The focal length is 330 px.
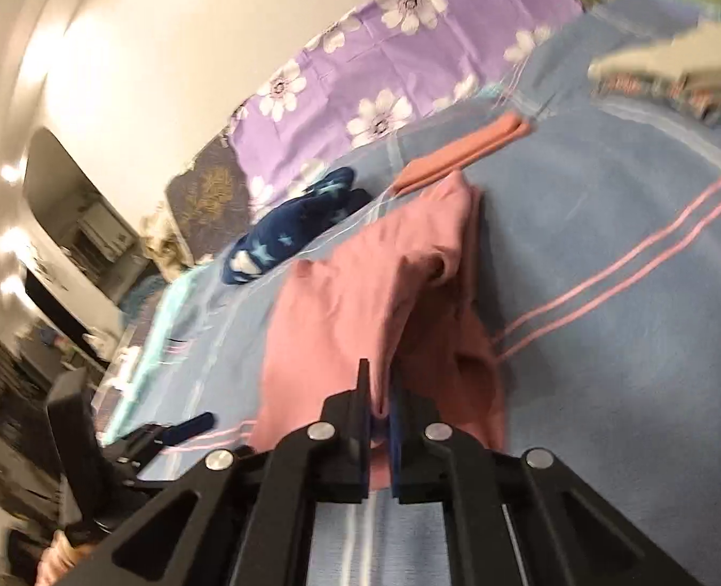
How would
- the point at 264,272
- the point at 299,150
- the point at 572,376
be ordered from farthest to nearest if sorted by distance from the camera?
the point at 299,150 → the point at 264,272 → the point at 572,376

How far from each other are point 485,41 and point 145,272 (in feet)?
12.25

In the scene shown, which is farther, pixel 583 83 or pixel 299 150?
pixel 299 150

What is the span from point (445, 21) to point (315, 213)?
895 mm

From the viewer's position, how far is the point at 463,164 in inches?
14.07

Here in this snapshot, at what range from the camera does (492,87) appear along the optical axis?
0.70 metres

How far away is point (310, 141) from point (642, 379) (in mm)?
1198

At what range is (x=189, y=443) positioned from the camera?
1.130 feet

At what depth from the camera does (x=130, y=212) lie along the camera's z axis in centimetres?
170.4

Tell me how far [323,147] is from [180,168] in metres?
0.92

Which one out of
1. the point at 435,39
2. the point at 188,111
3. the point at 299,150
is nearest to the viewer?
the point at 435,39

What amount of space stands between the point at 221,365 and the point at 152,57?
1.68m

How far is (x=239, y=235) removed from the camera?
1312 millimetres

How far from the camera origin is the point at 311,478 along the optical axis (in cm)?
6.7

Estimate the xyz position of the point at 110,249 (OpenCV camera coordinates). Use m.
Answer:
(-3.190, -0.518, 3.241)

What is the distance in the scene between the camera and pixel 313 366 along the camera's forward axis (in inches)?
9.13

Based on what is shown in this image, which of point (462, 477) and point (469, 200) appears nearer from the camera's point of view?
point (462, 477)

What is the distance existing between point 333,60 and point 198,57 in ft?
2.33

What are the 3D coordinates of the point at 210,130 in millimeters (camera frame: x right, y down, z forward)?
(-727, -767, 1310)

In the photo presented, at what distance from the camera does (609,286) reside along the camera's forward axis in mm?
149

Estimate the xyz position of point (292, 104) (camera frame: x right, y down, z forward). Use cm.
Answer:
(-27.0, -71.4, 108.9)

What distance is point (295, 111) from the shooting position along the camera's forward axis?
1.09 meters

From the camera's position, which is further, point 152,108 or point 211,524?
point 152,108
